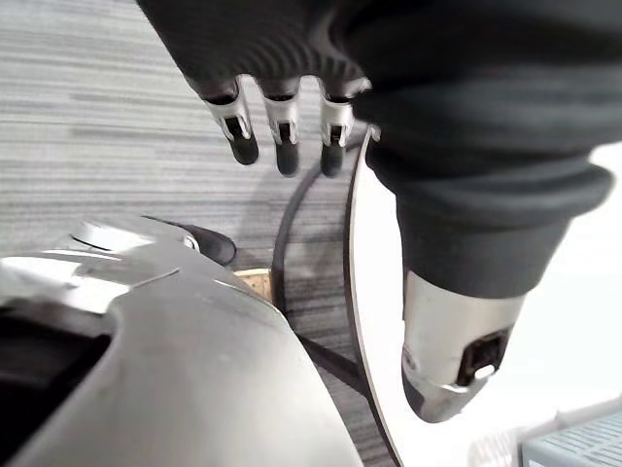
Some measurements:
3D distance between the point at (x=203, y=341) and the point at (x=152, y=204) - 532 mm.
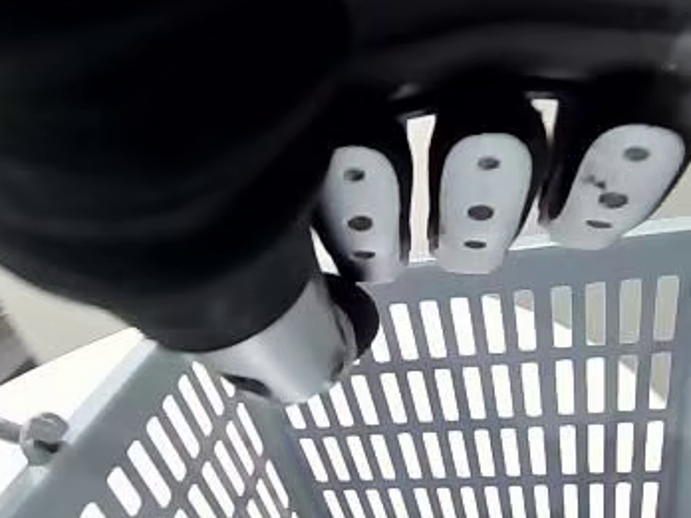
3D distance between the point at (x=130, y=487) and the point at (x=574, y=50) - 221 mm.
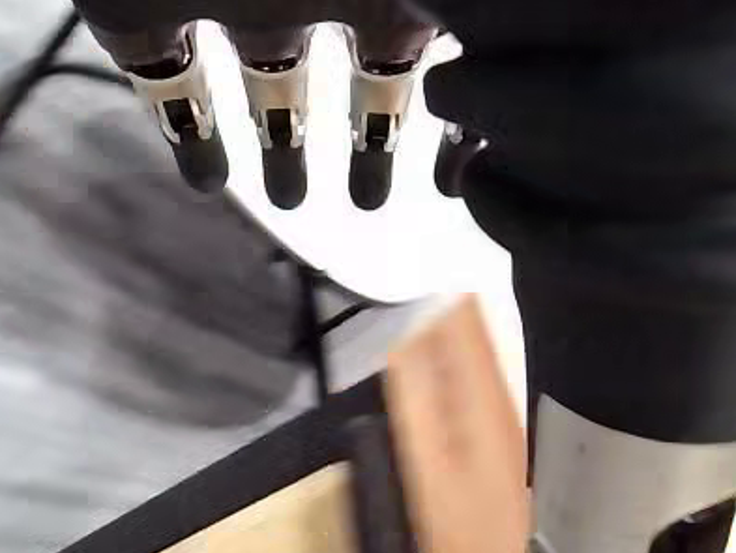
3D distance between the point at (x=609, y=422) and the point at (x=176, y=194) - 1113 mm.
